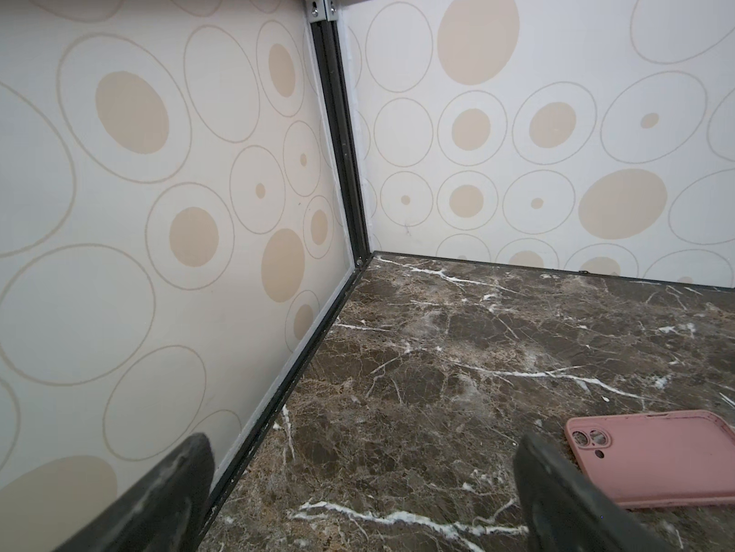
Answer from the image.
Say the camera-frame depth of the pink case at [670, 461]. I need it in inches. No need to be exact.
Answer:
12 inches
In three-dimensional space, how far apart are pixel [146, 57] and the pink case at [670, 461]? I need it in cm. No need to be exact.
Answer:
58 centimetres
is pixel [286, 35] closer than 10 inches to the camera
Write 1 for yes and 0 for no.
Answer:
0
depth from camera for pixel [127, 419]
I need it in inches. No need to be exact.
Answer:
11 inches
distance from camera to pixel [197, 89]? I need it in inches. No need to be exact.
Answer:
12 inches
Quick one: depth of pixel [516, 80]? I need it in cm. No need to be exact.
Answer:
43 centimetres
